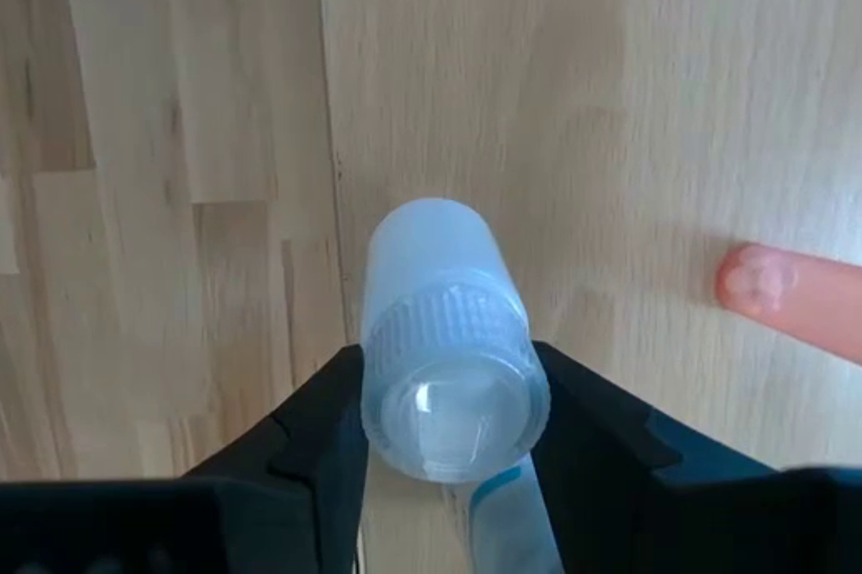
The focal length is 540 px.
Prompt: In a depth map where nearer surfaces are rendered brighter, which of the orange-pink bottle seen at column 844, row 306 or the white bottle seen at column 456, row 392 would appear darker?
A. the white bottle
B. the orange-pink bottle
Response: B

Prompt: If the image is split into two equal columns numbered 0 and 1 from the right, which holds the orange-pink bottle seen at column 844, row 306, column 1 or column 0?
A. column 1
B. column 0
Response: B

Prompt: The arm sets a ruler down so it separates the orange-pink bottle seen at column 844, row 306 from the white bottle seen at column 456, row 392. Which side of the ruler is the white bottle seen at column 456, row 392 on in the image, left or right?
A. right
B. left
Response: B

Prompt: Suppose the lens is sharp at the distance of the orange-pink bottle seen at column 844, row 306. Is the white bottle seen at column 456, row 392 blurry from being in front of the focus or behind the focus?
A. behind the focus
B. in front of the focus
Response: B

